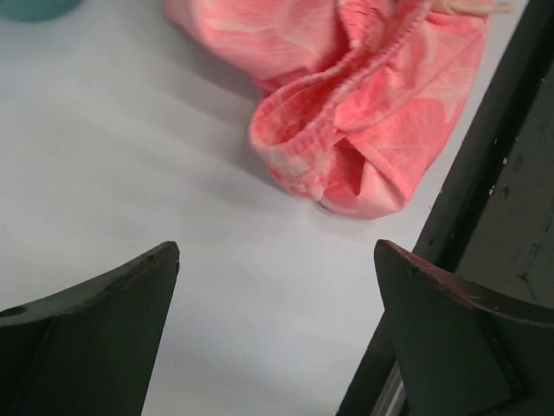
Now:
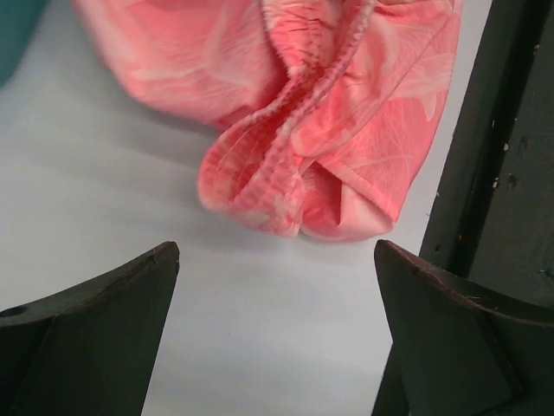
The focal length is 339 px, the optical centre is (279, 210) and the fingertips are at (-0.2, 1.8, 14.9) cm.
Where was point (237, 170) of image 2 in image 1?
[281, 127]
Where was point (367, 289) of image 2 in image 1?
[367, 265]
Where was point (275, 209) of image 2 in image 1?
[315, 162]
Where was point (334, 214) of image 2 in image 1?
[353, 187]
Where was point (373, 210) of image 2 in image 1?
[389, 189]
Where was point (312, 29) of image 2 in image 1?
[370, 15]
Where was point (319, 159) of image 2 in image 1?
[349, 135]
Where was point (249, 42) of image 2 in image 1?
[319, 13]
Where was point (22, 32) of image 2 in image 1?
out of view
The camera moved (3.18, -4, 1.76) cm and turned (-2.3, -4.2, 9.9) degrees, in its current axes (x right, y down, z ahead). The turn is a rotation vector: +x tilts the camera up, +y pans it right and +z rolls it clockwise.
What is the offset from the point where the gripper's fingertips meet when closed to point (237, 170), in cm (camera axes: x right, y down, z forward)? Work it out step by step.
Same point in image 1: (281, 127)
Lens distortion: small
With the camera's turn undone = (281, 127) rotated by (2.3, 4.2, -9.9) degrees = (290, 111)
Disparity in y = 111 - 170 = -59 px
Pixels from centre = 111 - 210 = -99 px
Depth = (focal length * move down - pixels from centre * move ahead) / disparity = (339 * (-4) - (-99) * 1.76) / (-59) = (-1356 - (-174.24)) / (-59) = -1181.76 / (-59) = 20.0 cm
Right of the camera = (x - centre x) * depth / focal length = (237 - 279) * 20.0 / 339 = -2.5 cm
Down from the camera = (y - centre y) * depth / focal length = (170 - 210) * 20.0 / 339 = -2.4 cm
From the fingertips = (right, down, depth) - fingertips = (-2.5, -2.4, 20.0) - (-0.2, 1.8, 14.9) = (-2.3, -4.2, 5.1) cm
Between the fingers? no
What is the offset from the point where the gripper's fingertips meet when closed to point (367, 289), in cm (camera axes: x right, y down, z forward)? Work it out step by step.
Same point in image 1: (367, 265)
Lens distortion: small
With the camera's turn undone = (367, 265) rotated by (2.3, 4.2, -9.9) degrees = (401, 234)
Disparity in y = 234 - 289 = -55 px
Pixels from centre = 234 - 210 = 24 px
Depth = (focal length * move down - pixels from centre * move ahead) / disparity = (339 * (-4) - 24 * 1.76) / (-55) = (-1356 - 42.24) / (-55) = -1398.24 / (-55) = 25.4 cm
Right of the camera = (x - centre x) * depth / focal length = (367 - 279) * 25.4 / 339 = 6.6 cm
Down from the camera = (y - centre y) * depth / focal length = (289 - 210) * 25.4 / 339 = 5.9 cm
From the fingertips = (right, down, depth) - fingertips = (6.6, 5.9, 25.4) - (-0.2, 1.8, 14.9) = (6.8, 4.1, 10.5) cm
Between the fingers? no
